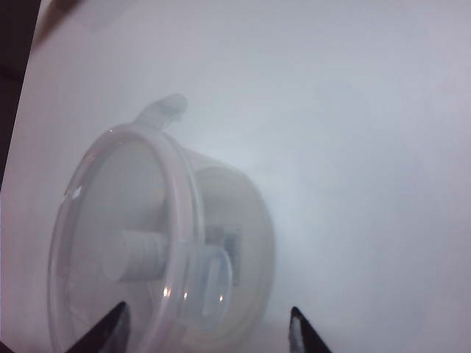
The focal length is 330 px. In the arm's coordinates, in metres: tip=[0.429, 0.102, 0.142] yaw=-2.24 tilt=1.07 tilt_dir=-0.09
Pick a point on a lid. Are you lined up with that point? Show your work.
Lid: at (128, 244)
Where the gripper would land if lowered straight down: (381, 293)
Error right in the picture ≈ -0.132 m
Error up in the picture ≈ 0.024 m
Picture right, in the arm's axes = (cos(yaw), sin(yaw)) = (cos(-2.24), sin(-2.24)) = (-0.620, -0.784)
Picture up, in the arm's axes = (-sin(yaw), cos(yaw)) = (0.784, -0.620)
Move = error right · picture right + error up · picture up = -0.132 · (-0.620, -0.784) + 0.024 · (0.784, -0.620) = (0.101, 0.089) m
New position = tip + move = (0.429, 0.102) + (0.101, 0.089) = (0.530, 0.191) m
Distance to move = √(0.101² + 0.089²) = 0.135 m
Lined up (within 0.02 m)? 0.135 ≥ 0.02, so no
